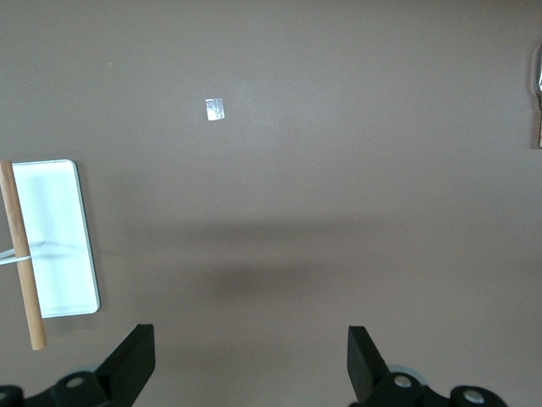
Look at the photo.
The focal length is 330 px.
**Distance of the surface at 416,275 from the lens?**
543 mm from the camera.

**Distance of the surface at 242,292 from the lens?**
531 mm from the camera.

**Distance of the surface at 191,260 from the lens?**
519 mm from the camera.

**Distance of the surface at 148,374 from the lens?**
143 mm from the camera.

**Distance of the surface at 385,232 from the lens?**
530 mm from the camera.

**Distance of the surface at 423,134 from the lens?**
511 mm from the camera.

